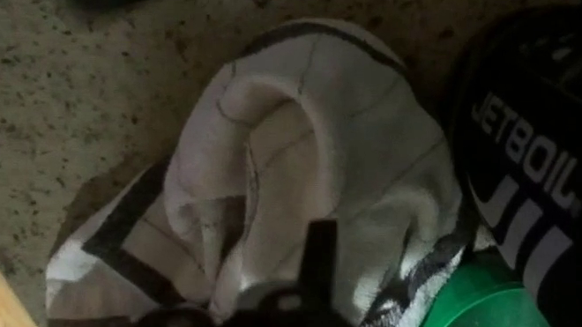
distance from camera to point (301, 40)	257 millimetres
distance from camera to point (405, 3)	280 millimetres
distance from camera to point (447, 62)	289 millimetres
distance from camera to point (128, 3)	281 millimetres
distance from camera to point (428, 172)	265 millimetres
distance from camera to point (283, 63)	241 millimetres
